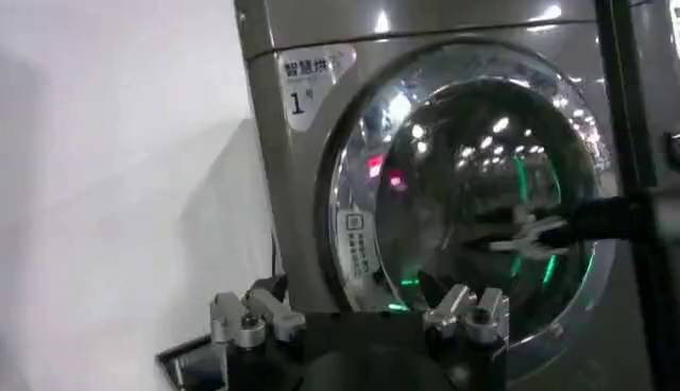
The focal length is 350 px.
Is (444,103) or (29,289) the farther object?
(29,289)

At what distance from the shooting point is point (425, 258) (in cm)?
57.9

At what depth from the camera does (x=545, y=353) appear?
587mm

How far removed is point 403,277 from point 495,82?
348 millimetres

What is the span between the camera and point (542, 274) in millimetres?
621

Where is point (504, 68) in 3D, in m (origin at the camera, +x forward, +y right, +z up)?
(0.567, 0.265, 0.214)

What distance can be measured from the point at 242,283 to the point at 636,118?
105.3 cm

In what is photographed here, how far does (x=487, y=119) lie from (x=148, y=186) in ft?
2.94

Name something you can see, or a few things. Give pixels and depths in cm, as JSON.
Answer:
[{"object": "door", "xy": [478, 201], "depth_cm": 60.6}]

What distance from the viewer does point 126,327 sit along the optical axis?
934mm

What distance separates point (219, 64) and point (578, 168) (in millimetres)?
1001

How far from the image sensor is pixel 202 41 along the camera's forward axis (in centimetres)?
107.7

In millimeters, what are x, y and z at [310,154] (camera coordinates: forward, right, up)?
(519, -45, 67)

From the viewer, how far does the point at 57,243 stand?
90.2 centimetres

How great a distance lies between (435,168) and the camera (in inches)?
23.27

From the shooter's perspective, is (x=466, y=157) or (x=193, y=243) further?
(x=193, y=243)

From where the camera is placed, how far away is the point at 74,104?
3.118 feet
